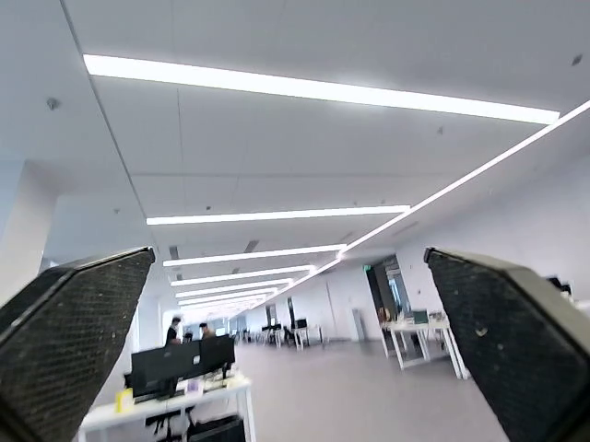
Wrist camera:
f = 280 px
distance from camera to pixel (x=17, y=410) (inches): 1.9
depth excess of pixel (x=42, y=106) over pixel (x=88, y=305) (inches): 60.9
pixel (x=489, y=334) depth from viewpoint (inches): 2.5
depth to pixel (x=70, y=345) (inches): 2.4
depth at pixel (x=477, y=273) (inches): 2.7
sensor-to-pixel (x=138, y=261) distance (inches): 3.5
